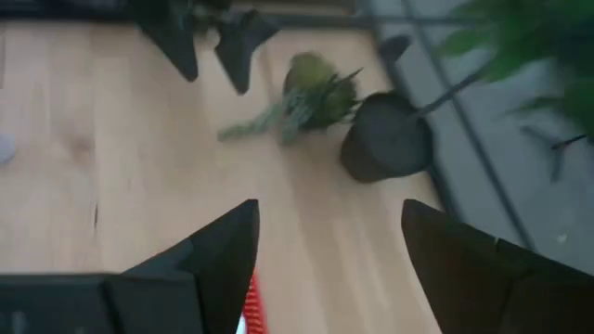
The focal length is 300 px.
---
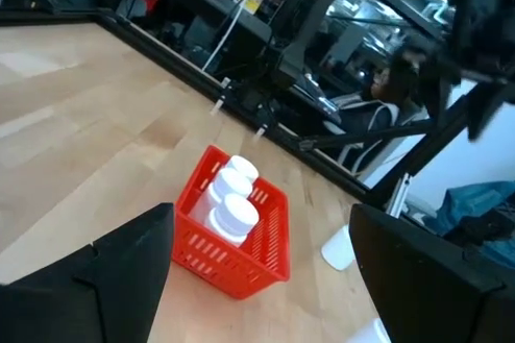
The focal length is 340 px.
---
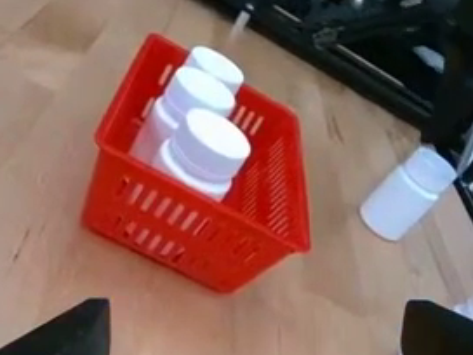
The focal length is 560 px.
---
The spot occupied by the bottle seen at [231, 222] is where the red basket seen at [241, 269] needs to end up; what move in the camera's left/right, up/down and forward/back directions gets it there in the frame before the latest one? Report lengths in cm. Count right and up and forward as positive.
-0.8, 4.1, 0.1

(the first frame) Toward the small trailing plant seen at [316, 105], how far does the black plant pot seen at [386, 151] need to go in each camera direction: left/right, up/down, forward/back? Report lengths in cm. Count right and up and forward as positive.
-8.9, 6.3, 1.7

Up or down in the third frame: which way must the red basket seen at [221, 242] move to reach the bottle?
up

